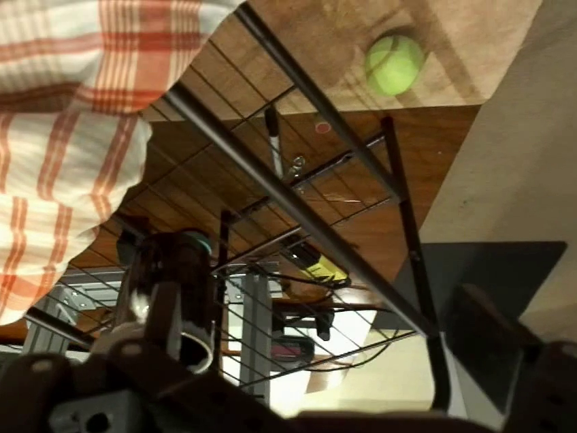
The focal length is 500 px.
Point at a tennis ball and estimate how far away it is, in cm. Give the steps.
Pixel: (396, 58)
Edge pixels: (368, 52), (417, 76)
Size in the image = √((417 − 368)² + (76 − 52)²) = 55 px
Real size ≈ 6.1 cm
Depth = focal length × real size ÷ size in the image = 500 × 6.1 ÷ 55 = 55.5 cm
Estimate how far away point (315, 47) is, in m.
0.576
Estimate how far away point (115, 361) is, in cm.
11.1
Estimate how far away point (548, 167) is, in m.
1.621
